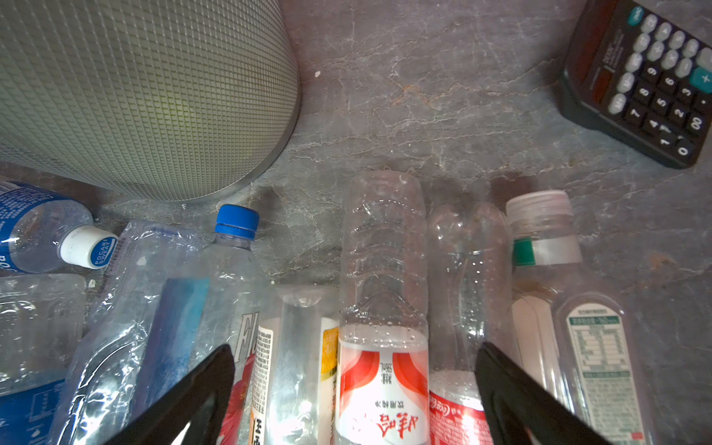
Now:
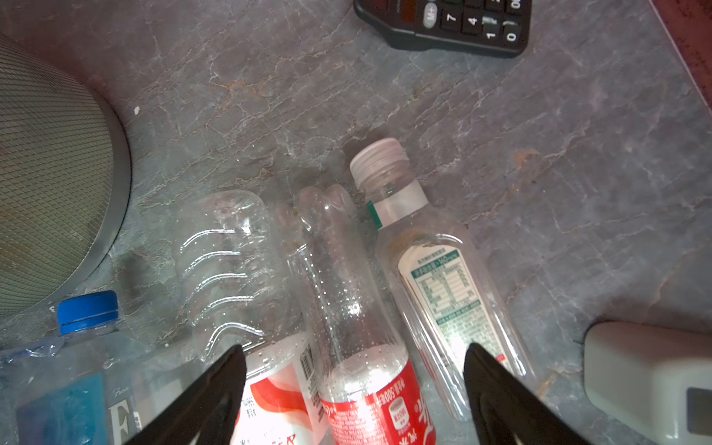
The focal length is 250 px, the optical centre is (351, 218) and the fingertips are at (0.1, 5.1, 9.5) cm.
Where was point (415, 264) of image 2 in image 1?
[575, 312]
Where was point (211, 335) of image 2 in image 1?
[366, 293]
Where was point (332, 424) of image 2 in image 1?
[441, 421]
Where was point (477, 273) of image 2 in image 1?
[630, 346]
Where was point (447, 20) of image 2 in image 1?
[631, 114]
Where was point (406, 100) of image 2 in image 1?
[560, 164]
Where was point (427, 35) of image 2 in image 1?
[609, 119]
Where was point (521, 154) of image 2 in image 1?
[658, 256]
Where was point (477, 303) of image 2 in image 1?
[627, 374]
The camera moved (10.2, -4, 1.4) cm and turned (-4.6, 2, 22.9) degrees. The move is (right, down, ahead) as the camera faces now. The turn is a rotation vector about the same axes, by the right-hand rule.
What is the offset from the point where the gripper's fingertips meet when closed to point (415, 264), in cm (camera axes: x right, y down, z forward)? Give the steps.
Same point in image 1: (575, 312)
Lens distortion: small
With the camera's turn undone = (575, 312) rotated by (4.6, -2, -22.9) degrees = (571, 200)
Parallax in x = 571 - 415 = 156 px
Pixels from centre = 571 - 351 = 220 px
Depth = (focal length * move right - pixels from centre * move ahead) / parallax = (250 * 10.2 - 220 * 1.4) / 156 = (2550 - 308) / 156 = 2242 / 156 = 14.4 cm
Right of the camera: about 3.7 cm
Down from the camera: about 2.5 cm
Offset = (right, down, depth) - fingertips = (3.7, 2.5, 14.4) - (0.1, 5.1, 9.5) = (3.6, -2.6, 4.9) cm
Is that point where the fingertips would close? no
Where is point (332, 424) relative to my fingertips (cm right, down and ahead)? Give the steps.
Same point in image 1: (441, 421)
Lens distortion: small
With the camera's turn undone = (441, 421) rotated by (4.6, -2, -22.9) degrees = (490, 343)
Parallax in x = 490 - 332 = 158 px
Pixels from centre = 490 - 351 = 139 px
Depth = (focal length * move right - pixels from centre * move ahead) / parallax = (250 * 10.2 - 139 * 1.4) / 158 = (2550 - 194.6) / 158 = 2355.4 / 158 = 14.9 cm
Right of the camera: about -1.1 cm
Down from the camera: about 11.5 cm
Offset = (right, down, depth) - fingertips = (-1.1, 11.5, 14.9) - (0.1, 5.1, 9.5) = (-1.2, 6.4, 5.4) cm
Is that point where the fingertips would close? no
